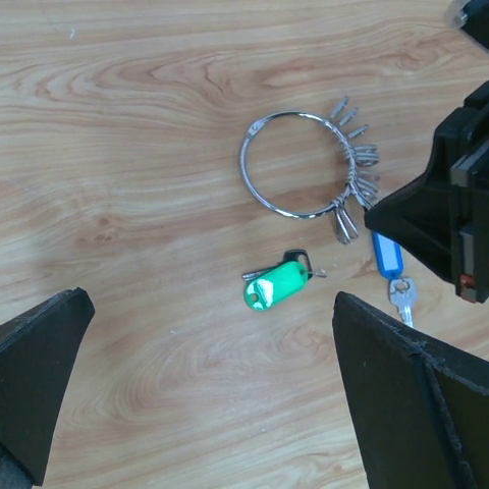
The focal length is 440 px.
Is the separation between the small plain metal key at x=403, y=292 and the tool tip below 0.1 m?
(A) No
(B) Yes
A
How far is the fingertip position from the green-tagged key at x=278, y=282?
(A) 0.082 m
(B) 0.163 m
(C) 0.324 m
B
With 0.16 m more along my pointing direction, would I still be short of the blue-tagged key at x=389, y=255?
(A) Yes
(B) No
B
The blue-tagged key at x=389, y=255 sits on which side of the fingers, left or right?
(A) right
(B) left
A
